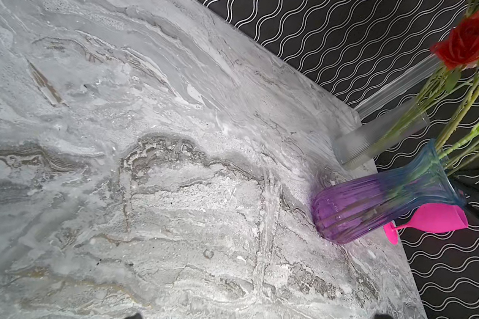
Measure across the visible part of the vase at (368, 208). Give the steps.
Physical size ≈ 21.5 cm
Opposite edges: (318, 232), (444, 173)
Size in the image = √((444 - 318)² + (232 - 173)²) = 139 px
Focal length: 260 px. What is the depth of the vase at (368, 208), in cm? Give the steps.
Distance = focal length · physical size / size in the image = 260 · 21.5 / 139 = 40.2 cm
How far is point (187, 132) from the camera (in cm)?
36.4
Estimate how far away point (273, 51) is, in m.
0.672
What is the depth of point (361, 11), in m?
0.617
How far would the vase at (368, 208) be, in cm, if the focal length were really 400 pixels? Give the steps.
Distance = focal length · physical size / size in the image = 400 · 21.5 / 139 = 61.9 cm
